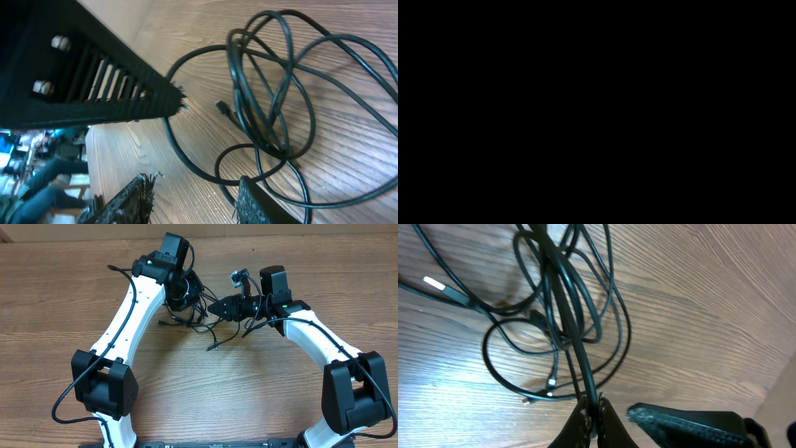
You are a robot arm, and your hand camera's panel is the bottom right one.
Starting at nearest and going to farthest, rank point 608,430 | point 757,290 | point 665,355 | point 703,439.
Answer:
point 608,430 < point 703,439 < point 665,355 < point 757,290

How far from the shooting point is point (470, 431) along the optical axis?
24.7 centimetres

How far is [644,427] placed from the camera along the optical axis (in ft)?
0.49

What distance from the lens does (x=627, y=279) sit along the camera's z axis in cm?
26.8

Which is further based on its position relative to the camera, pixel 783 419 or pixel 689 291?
pixel 783 419

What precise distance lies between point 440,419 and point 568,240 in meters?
0.25

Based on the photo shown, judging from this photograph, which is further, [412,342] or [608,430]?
[412,342]

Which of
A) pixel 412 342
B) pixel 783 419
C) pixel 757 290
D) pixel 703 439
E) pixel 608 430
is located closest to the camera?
pixel 608 430

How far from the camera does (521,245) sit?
19.9 cm

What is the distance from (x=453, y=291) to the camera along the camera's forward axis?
0.19m

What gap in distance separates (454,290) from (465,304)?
15 mm

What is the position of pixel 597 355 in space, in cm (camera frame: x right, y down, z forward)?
(-0.1, 2.8, 29.3)

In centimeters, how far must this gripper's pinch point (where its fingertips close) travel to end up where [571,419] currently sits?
2.6

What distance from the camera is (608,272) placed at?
25.2 centimetres

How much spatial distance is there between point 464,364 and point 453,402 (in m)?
0.05

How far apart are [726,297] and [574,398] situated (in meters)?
0.33

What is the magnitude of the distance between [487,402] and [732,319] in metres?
0.46

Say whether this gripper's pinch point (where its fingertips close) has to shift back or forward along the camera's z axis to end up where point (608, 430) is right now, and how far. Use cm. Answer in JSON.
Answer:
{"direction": "back", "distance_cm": 3.3}

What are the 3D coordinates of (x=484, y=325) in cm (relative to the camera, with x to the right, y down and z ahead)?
(-11.9, -1.2, 21.0)

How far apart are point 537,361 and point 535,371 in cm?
1.4

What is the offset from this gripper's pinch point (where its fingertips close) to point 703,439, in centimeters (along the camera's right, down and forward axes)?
(7.8, 4.2, 5.1)

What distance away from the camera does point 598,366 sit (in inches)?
11.85

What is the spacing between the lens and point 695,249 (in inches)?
11.90

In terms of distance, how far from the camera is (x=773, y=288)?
0.45 metres

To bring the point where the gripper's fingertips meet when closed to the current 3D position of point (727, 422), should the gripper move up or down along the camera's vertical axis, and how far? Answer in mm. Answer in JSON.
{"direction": "down", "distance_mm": 26}

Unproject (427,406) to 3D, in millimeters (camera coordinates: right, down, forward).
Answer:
(-183, 75, 215)

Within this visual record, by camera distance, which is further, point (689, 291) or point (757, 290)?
point (757, 290)
